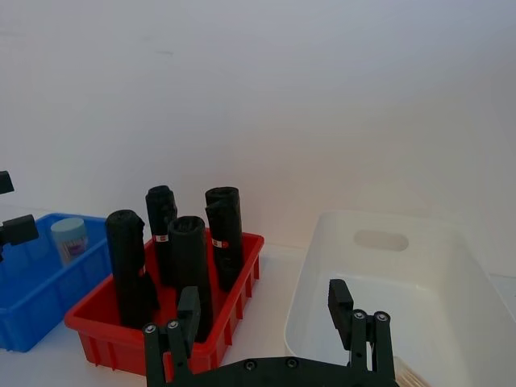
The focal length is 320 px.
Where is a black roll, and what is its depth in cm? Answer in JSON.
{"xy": [222, 199], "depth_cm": 42.7}
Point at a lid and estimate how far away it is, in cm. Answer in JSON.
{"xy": [70, 229], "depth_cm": 51.2}
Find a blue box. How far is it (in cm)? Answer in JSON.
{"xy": [40, 288], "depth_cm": 39.7}
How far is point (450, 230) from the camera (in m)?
0.441
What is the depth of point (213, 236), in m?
0.453
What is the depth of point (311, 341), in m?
0.399
